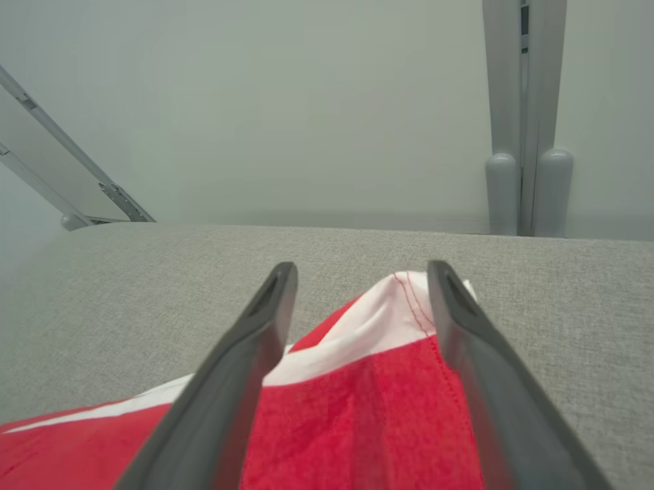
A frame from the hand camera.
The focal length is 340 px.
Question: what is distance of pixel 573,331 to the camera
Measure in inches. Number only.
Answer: 5.9

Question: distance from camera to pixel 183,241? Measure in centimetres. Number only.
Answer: 31.7

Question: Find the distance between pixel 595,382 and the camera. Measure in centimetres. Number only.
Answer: 13.1

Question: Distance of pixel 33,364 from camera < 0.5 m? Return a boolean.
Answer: True

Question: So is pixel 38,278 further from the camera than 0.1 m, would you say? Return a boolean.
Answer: True

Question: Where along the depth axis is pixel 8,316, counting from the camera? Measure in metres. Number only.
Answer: 0.320

